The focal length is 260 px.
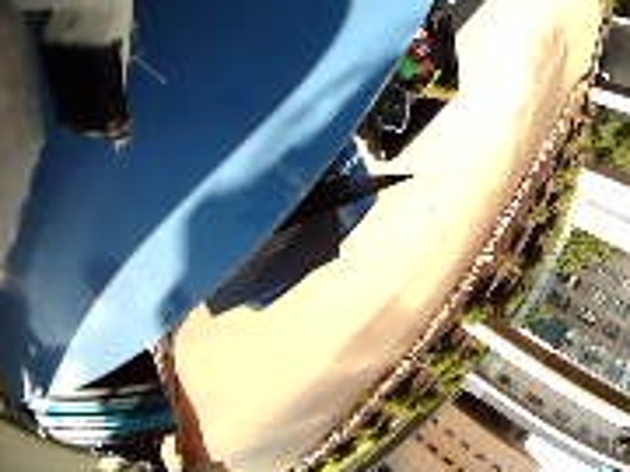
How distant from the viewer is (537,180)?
3.574 meters

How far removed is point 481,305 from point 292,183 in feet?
17.425

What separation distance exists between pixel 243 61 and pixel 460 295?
14.685ft

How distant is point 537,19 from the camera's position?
1.537 m

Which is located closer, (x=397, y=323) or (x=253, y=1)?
(x=253, y=1)

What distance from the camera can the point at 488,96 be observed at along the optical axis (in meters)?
1.698

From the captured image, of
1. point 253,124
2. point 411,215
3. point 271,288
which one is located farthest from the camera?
point 411,215

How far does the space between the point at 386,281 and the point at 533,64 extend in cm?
295.8

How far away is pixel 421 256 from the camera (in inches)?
94.40

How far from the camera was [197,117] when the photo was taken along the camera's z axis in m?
0.118

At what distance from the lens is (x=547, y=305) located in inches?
212.57

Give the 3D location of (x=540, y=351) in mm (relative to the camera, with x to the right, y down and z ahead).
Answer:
(3919, 2446, 3700)

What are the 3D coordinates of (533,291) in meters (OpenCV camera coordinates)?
(5.048, 1.676, 5.088)

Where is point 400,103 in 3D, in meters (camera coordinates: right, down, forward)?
(0.300, -0.460, 0.815)

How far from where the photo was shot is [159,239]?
0.146 m

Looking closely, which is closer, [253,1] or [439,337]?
[253,1]

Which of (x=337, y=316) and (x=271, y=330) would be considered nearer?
(x=271, y=330)

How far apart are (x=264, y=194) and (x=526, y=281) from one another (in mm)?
6294

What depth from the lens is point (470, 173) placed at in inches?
85.19

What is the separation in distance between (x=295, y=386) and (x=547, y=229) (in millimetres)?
5462

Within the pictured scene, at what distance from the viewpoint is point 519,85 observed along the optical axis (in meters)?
1.953

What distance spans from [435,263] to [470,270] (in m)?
1.543

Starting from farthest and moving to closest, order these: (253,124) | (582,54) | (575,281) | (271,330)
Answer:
1. (575,281)
2. (582,54)
3. (271,330)
4. (253,124)
